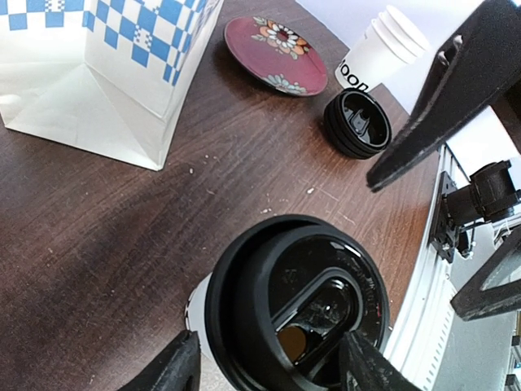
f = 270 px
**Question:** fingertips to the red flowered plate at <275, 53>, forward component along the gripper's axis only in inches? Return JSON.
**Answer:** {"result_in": 13.1}

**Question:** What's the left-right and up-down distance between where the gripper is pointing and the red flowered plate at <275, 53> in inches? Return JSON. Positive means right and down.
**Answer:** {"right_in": 0.2, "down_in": -5.3}

